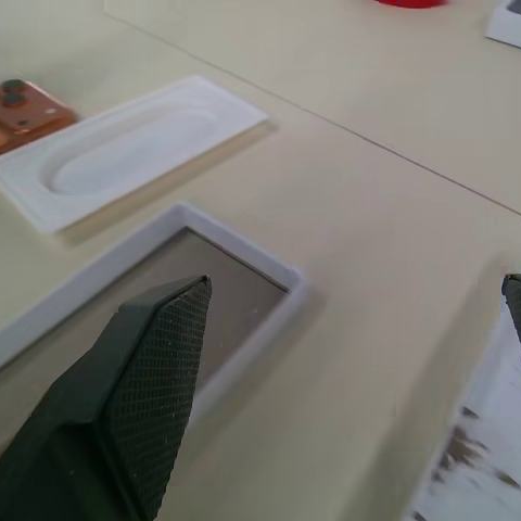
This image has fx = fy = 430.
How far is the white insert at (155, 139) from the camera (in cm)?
28.9
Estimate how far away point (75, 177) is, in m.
0.266
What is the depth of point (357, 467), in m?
0.167
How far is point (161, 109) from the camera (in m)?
0.318
